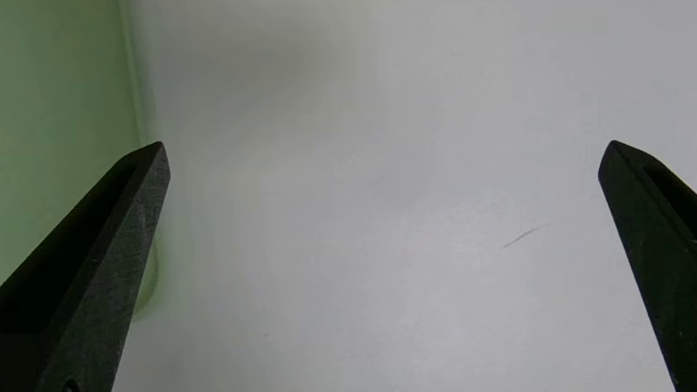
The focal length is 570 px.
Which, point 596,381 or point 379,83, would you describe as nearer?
point 379,83

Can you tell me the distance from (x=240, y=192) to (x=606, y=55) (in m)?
0.218

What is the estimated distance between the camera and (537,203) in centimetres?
32.3

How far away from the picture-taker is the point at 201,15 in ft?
0.987

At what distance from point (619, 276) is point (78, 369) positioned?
321 mm

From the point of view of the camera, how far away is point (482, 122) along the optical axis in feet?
1.039

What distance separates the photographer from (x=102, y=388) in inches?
3.32

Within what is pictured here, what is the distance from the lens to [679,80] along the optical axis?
0.321m

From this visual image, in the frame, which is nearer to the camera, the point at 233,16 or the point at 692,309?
the point at 692,309

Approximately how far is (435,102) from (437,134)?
1.7cm

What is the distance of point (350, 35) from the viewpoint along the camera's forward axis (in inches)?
12.09

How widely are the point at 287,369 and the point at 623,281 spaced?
0.200m

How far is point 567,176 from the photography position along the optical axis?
32.3 cm

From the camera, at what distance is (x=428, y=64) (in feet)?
1.022

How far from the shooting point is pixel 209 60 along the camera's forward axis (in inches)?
11.95

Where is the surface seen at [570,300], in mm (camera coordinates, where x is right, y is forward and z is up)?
(128, 331, -60)

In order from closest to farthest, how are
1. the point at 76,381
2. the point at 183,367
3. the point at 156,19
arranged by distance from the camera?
the point at 76,381 → the point at 156,19 → the point at 183,367

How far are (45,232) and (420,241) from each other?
208 millimetres

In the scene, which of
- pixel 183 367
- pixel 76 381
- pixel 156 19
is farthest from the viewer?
pixel 183 367

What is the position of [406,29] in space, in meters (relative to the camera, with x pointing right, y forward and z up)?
(0.031, 0.309, 0.091)

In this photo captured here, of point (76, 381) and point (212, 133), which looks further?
point (212, 133)

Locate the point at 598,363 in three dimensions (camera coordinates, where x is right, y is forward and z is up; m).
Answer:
(0.146, 0.336, -0.098)

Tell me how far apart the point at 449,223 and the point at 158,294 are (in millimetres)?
168
